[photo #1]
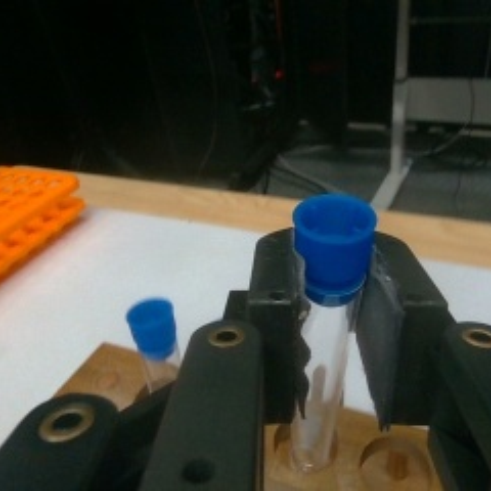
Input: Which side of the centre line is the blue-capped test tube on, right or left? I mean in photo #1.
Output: left
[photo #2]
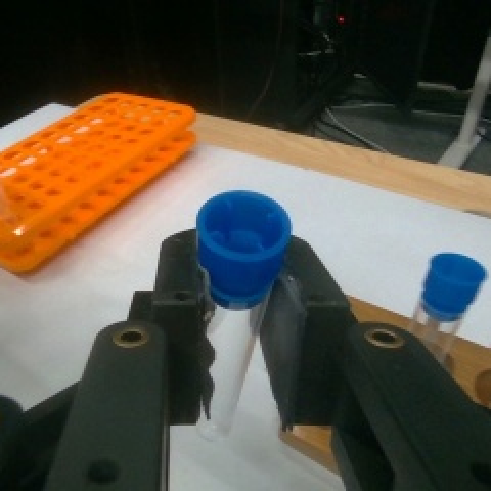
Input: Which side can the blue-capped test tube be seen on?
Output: right
